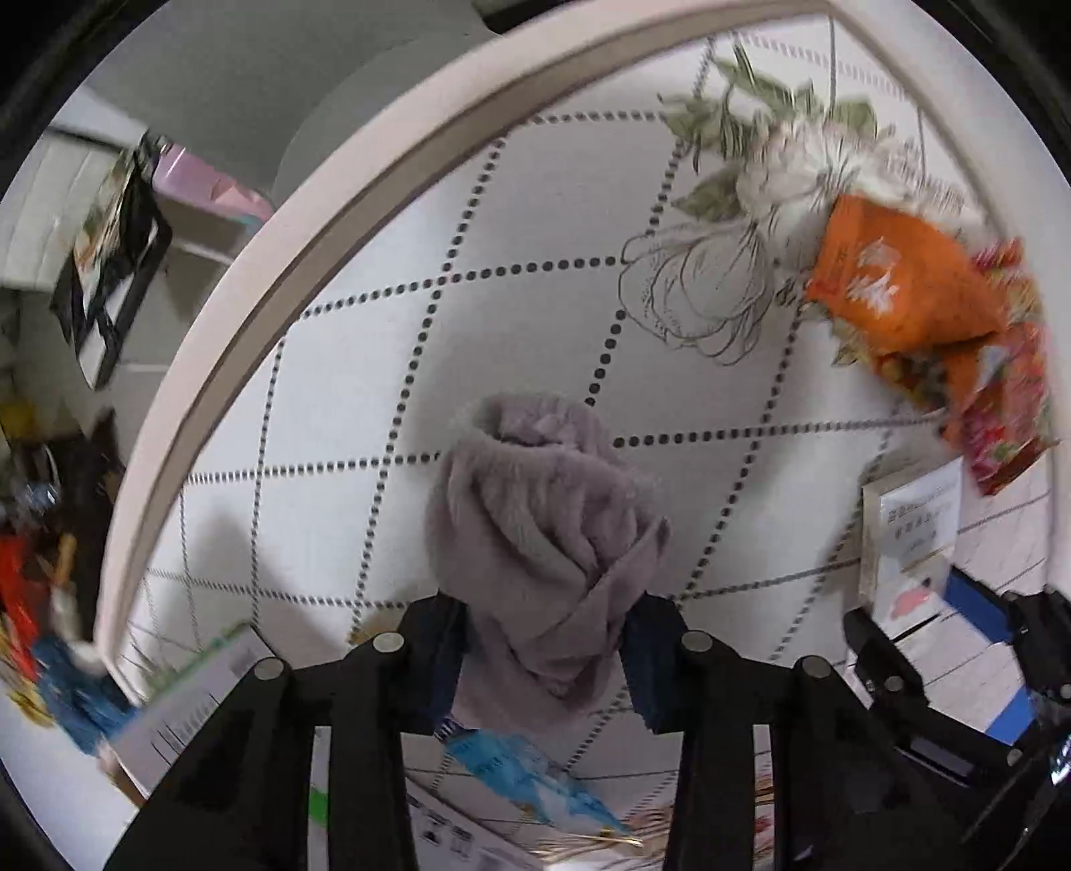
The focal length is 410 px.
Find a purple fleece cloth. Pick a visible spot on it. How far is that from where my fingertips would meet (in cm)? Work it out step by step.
Where the fingertips would meet: at (538, 562), depth ≈ 13.1 cm
Purple fleece cloth: at (548, 537), depth ≈ 8.7 cm
Forward = object depth - fingertip depth = 8.7 - 13.1 = -4.4 cm
Right of the fingertips ≈ 0.2 cm
Down from the fingertips ≈ -1.7 cm
Total distance = √(forward² + right² + down²) = √((-4.4)² + 0.2² + (-1.7)²) = 4.7 cm
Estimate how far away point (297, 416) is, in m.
0.114
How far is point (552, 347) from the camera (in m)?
0.103
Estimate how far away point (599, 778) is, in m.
0.136
